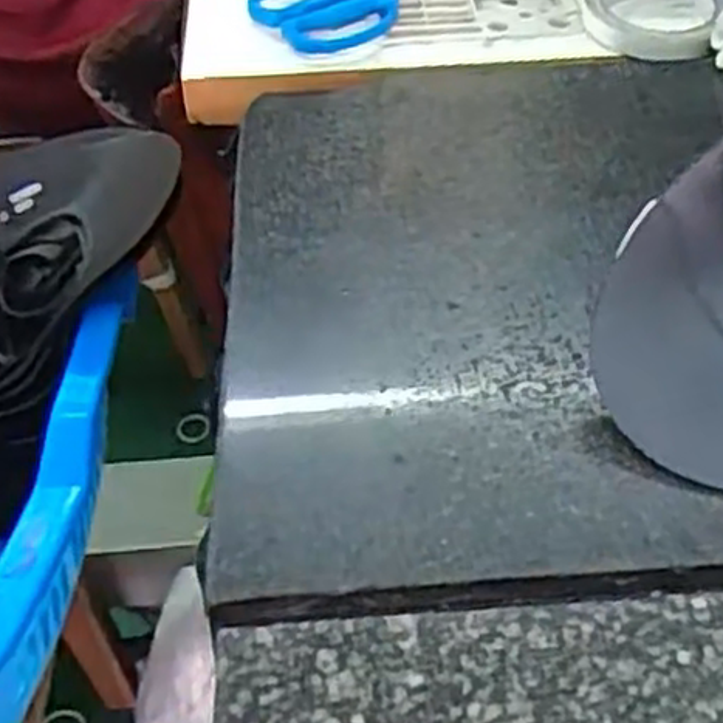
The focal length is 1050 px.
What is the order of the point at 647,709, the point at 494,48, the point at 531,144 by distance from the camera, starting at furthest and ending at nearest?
the point at 494,48, the point at 531,144, the point at 647,709

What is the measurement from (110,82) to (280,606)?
56.5 cm

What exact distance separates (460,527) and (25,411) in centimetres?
37.2

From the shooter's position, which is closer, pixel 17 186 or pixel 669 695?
pixel 669 695

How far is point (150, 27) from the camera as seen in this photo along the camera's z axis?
855 mm

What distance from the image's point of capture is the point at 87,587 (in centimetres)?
109.7

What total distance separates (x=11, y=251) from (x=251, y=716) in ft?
1.510

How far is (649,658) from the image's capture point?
381 millimetres

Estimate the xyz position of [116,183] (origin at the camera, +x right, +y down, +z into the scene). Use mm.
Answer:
(-156, -116, 684)

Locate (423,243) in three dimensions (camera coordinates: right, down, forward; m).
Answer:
(0.033, -0.062, 0.546)

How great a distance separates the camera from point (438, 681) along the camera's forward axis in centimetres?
37.9

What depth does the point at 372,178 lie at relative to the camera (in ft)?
1.912

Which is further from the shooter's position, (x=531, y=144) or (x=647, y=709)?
(x=531, y=144)

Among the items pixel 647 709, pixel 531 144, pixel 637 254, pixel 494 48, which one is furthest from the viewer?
pixel 494 48

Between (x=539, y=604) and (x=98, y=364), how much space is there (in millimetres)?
327

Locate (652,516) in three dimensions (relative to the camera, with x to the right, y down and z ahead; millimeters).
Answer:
(119, 62, 427)

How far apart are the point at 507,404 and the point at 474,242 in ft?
0.373

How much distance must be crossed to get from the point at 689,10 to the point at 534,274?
321mm

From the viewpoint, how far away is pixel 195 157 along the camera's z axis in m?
0.743

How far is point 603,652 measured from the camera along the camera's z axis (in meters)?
0.384

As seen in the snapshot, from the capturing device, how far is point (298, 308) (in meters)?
0.524

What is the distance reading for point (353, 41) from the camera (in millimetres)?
709
